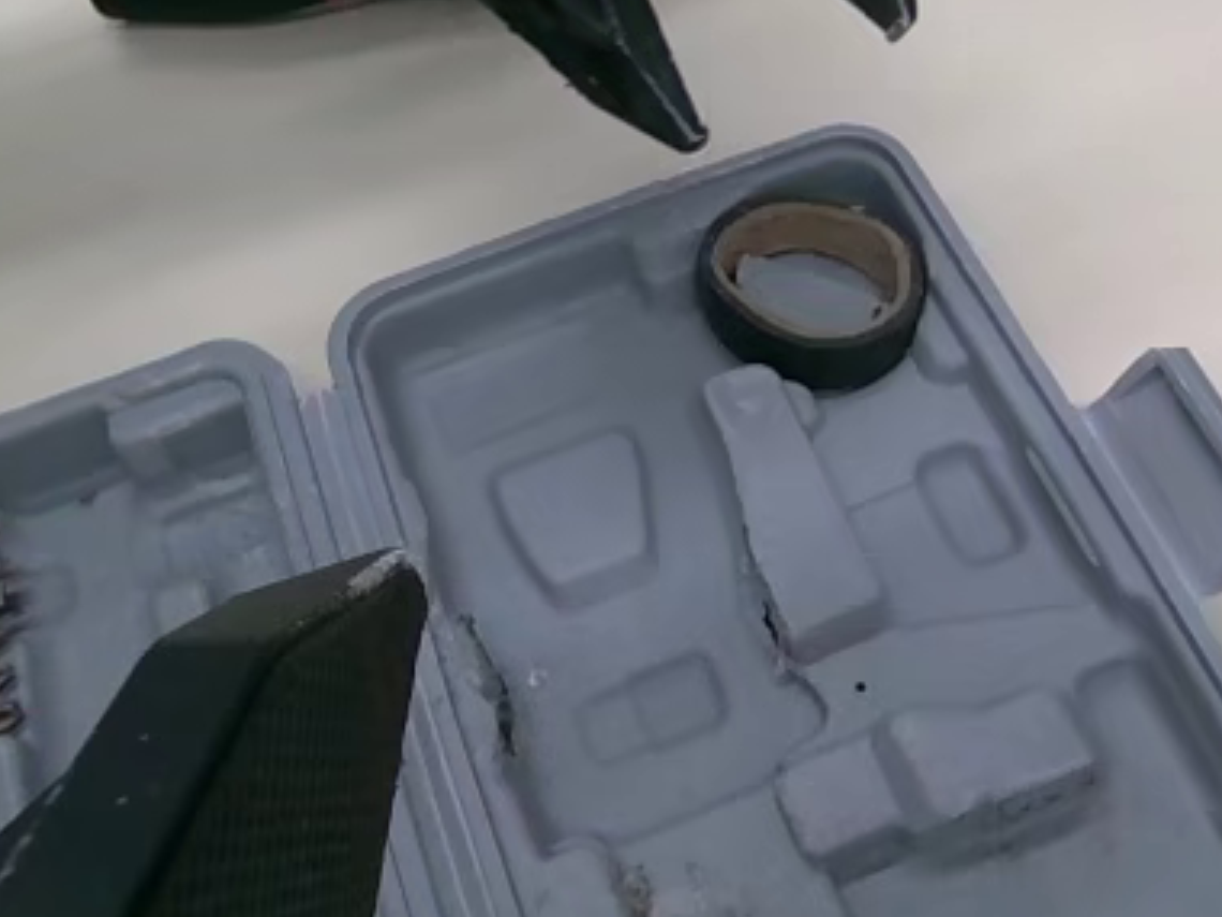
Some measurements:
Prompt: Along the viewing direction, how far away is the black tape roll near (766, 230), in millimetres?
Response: 249 mm

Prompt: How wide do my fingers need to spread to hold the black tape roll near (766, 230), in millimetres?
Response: 44 mm

